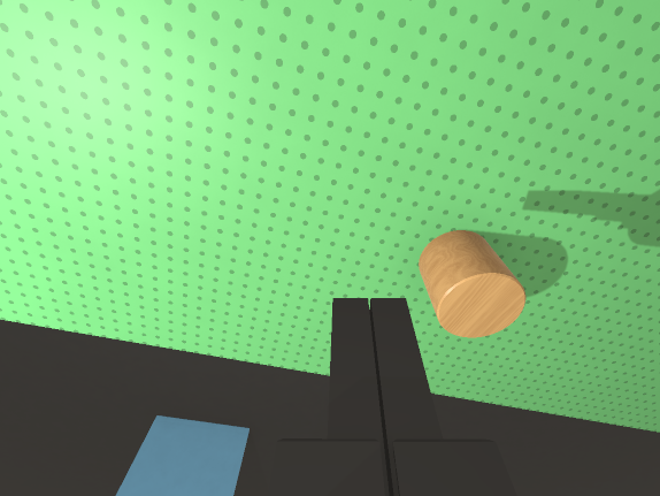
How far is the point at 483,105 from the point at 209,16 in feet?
0.551

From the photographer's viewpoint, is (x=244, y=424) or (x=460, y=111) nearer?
(x=460, y=111)

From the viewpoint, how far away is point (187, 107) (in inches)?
7.48

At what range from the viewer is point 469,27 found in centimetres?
16.1

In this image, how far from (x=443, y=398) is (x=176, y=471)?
4.754 ft

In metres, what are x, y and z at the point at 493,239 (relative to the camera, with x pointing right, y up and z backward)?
(0.131, 0.007, -0.235)

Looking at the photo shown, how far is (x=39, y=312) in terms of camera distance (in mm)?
291

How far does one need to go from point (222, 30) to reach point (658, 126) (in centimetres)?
27.8

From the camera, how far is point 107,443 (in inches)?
78.47

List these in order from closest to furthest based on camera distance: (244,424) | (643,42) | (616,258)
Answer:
(643,42) < (616,258) < (244,424)

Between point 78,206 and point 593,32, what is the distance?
354mm

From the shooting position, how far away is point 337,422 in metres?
0.072

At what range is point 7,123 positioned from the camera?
19.9 cm

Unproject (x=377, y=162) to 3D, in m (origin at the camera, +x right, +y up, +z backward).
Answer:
(0.034, 0.059, -0.205)

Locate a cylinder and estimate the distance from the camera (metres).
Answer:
(469,284), 0.188 metres

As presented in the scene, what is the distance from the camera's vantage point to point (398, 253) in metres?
0.244

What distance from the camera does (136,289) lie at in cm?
27.2

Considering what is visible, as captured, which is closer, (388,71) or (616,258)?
(388,71)
